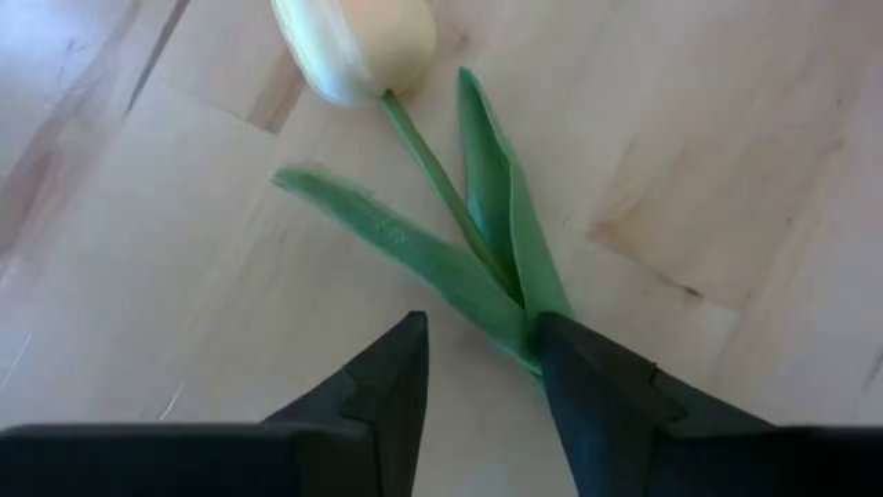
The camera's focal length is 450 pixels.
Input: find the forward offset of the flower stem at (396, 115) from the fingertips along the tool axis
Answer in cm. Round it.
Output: About 3 cm, forward only.
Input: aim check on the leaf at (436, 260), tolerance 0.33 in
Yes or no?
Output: No.
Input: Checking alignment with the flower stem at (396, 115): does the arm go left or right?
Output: For the flower stem at (396, 115), it's left.
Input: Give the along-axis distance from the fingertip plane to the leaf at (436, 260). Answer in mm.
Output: Roughly 8 mm ahead of the tips.
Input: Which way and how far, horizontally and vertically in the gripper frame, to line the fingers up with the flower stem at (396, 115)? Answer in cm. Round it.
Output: Shift 2 cm to the left and 5 cm up.
